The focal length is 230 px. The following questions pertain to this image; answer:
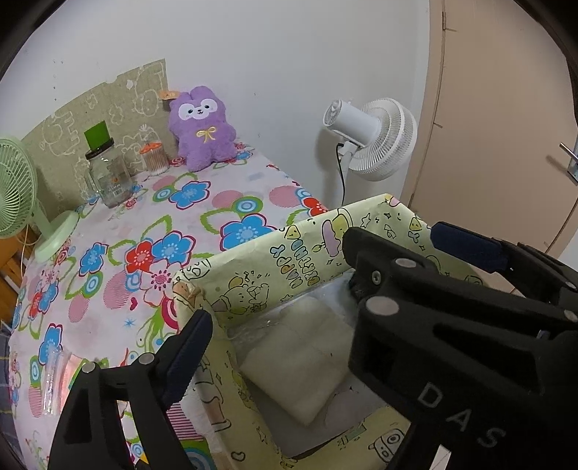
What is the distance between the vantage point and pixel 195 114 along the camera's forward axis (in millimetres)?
422

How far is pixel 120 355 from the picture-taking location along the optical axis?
175 millimetres

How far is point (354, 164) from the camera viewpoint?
67.6cm

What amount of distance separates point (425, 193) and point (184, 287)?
1249 millimetres

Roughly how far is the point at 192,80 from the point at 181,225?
406 mm

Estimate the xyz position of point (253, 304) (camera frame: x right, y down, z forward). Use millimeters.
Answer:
(-30, 58, 184)

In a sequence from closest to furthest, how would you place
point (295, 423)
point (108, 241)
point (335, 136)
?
point (295, 423) < point (108, 241) < point (335, 136)

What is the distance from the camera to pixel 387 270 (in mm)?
71

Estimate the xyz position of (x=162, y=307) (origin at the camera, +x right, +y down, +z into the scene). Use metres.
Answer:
(-0.147, 0.082, 0.223)

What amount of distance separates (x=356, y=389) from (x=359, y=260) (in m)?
0.14

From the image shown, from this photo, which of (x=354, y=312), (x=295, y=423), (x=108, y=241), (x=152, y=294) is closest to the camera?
(x=295, y=423)

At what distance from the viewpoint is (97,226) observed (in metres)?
0.35

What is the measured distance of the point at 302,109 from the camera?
654 millimetres

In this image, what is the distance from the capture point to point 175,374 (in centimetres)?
6.5

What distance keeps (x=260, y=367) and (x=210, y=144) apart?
442 millimetres

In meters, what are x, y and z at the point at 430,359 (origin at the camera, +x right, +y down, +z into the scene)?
(0.029, 0.025, 0.034)

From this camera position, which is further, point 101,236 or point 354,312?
point 101,236

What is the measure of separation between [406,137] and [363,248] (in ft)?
1.94

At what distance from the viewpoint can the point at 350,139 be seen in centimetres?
62.4

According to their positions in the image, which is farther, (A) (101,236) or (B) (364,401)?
(A) (101,236)

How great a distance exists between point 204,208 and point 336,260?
0.25 meters

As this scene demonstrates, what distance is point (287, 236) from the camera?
162 mm

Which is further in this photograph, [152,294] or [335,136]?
[335,136]
